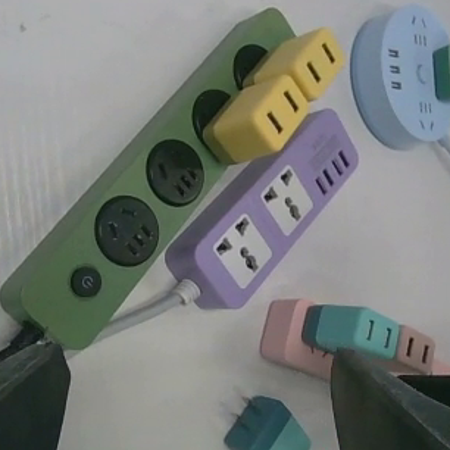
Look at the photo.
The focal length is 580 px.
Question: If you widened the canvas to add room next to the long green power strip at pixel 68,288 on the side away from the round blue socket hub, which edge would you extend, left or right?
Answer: left

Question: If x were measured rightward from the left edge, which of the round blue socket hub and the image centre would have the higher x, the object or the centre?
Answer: the object

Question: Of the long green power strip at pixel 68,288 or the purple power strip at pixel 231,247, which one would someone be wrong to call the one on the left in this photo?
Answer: the purple power strip

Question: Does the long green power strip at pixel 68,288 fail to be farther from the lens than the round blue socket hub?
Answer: yes

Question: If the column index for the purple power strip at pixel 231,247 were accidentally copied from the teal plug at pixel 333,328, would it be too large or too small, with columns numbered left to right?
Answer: too large

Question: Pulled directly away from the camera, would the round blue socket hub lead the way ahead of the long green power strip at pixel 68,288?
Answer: yes

